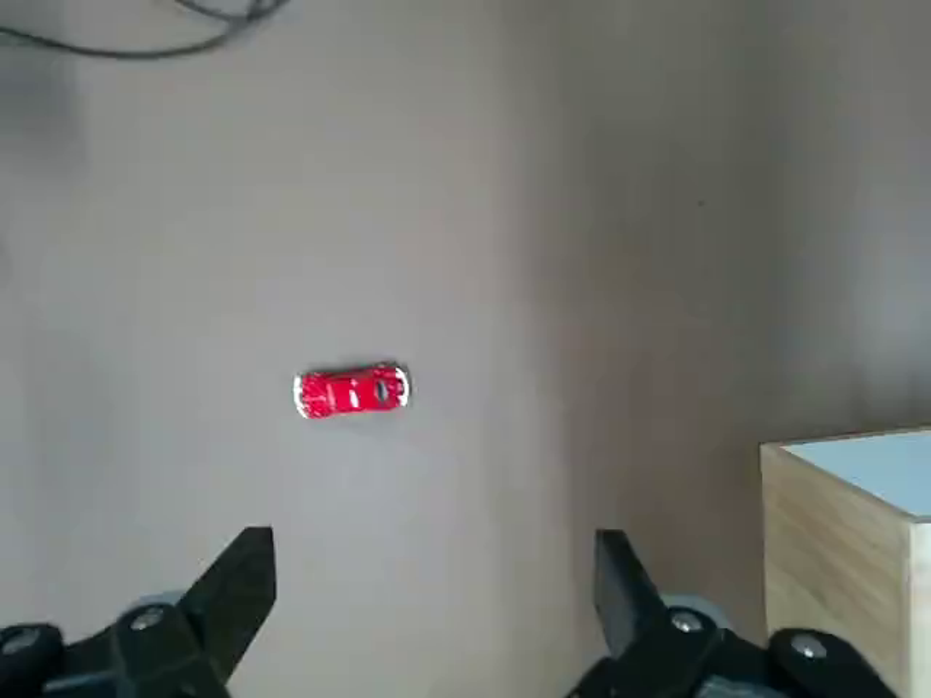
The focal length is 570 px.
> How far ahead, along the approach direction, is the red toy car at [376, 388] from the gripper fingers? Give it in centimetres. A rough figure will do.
around 42 cm
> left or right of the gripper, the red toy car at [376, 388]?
left
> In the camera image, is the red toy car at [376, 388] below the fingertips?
no
